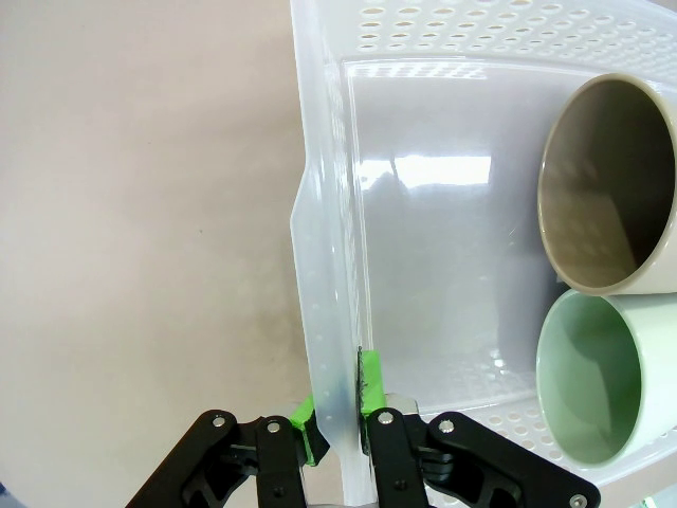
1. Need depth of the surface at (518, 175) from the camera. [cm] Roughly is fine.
17 centimetres.
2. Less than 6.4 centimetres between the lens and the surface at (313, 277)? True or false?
False.
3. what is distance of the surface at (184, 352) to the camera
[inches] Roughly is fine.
8 inches.
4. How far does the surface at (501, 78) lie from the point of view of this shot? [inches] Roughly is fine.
6 inches.
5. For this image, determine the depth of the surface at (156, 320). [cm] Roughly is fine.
20 centimetres.
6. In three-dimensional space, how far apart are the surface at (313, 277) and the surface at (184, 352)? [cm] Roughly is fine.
14 centimetres.
